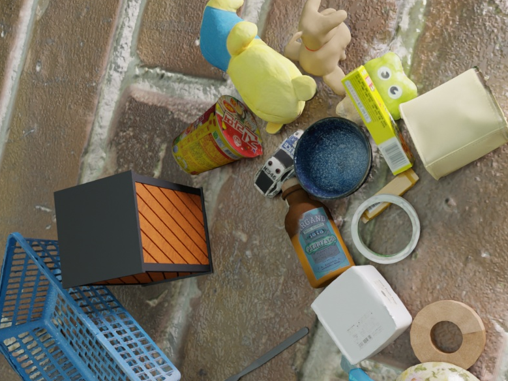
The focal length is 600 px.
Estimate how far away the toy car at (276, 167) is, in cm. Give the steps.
Edges: (303, 131), (256, 188)
Physical span: about 10.9 cm
Span in the image = sqrt((303 - 256)^2 + (188 - 131)^2) = 74 px
Depth = focal length * physical span / span in the image = 600 * 10.9 / 74 = 88.4 cm
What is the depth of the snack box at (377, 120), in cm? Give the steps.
Edges: (351, 72), (406, 171)
Physical span: about 15.1 cm
Span in the image = sqrt((406 - 351)^2 + (171 - 72)^2) = 113 px
Depth = focal length * physical span / span in the image = 600 * 15.1 / 113 = 80.2 cm
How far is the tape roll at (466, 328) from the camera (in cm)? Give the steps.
Edges: (409, 334), (486, 334)
Physical span: about 9.9 cm
Span in the image = 486 - 409 = 77 px
Depth = focal length * physical span / span in the image = 600 * 9.9 / 77 = 77.1 cm
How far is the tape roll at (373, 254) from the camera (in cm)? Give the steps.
Edges: (350, 228), (420, 228)
Physical span: about 9.6 cm
Span in the image = 420 - 350 = 70 px
Depth = focal length * physical span / span in the image = 600 * 9.6 / 70 = 82.3 cm
